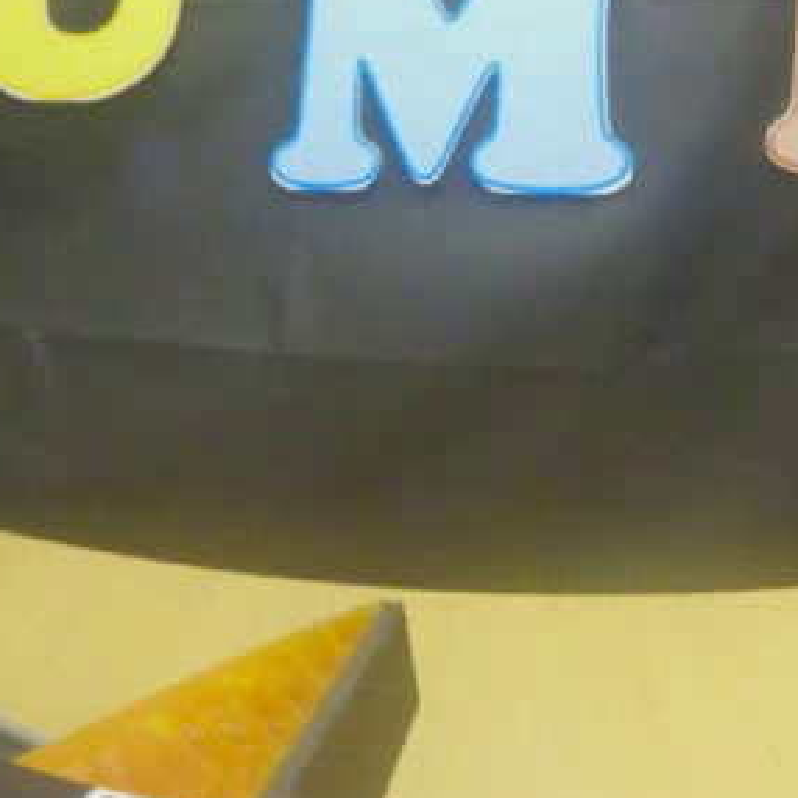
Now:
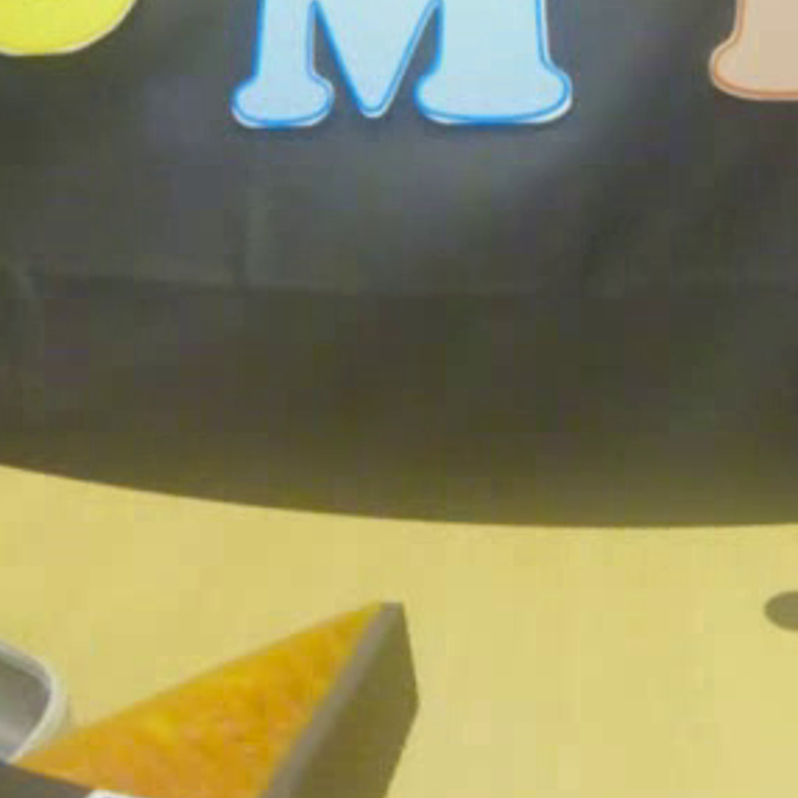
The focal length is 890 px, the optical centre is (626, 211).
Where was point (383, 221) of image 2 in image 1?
[431, 291]
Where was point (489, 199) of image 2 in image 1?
[543, 271]
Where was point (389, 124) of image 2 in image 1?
[441, 192]
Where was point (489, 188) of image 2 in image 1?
[543, 260]
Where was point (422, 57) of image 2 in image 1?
[478, 124]
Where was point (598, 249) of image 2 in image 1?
[651, 321]
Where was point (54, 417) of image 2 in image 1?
[66, 482]
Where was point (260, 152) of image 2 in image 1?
[301, 215]
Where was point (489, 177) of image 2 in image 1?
[544, 248]
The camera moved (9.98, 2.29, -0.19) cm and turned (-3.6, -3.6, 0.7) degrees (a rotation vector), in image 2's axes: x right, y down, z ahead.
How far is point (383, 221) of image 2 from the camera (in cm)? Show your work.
Same point in image 1: (431, 291)
Lens distortion: too large to triangulate
Depth by eye ≈ 81.1 cm
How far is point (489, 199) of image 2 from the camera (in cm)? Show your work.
Same point in image 1: (543, 271)
Lens distortion: too large to triangulate
Depth by eye ≈ 80.9 cm
